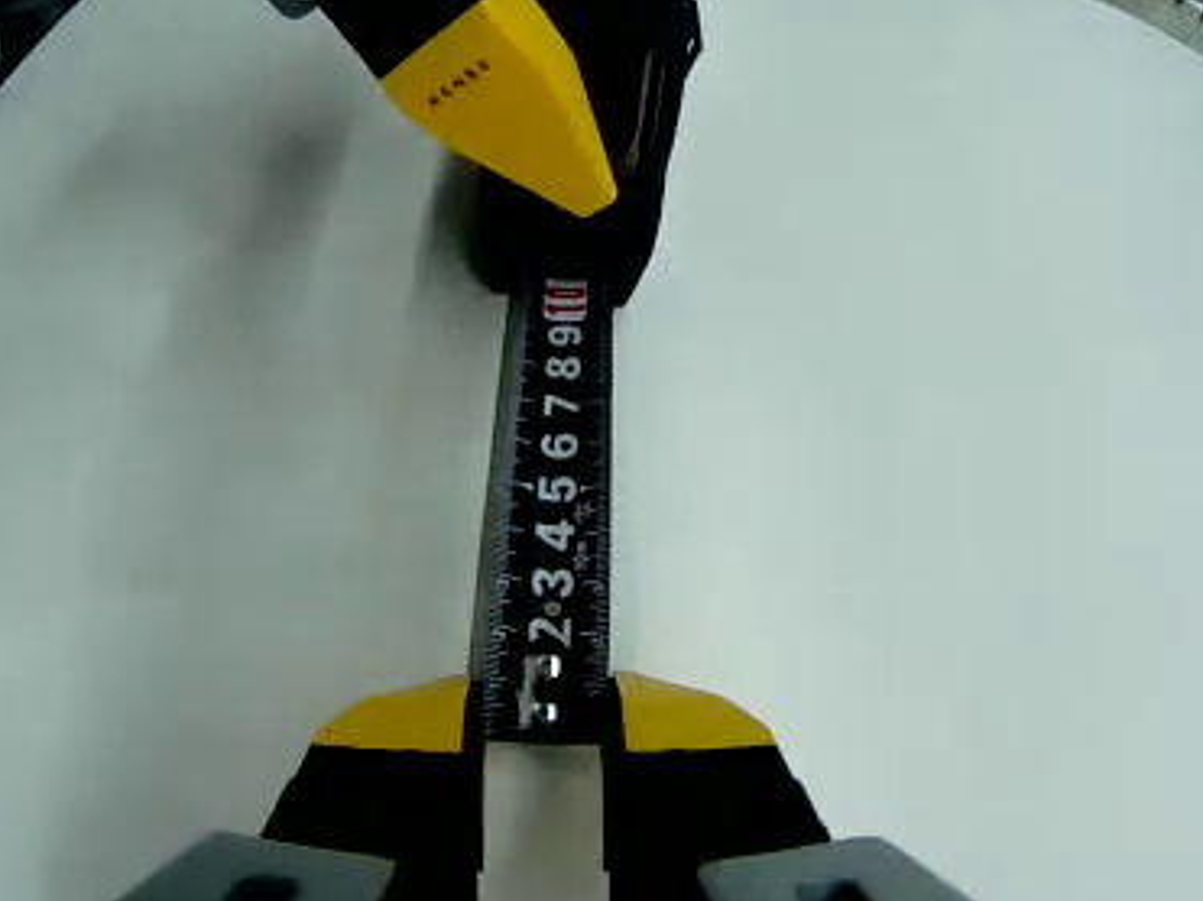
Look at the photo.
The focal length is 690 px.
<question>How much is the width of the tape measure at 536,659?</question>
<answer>Roughly 2.3cm</answer>
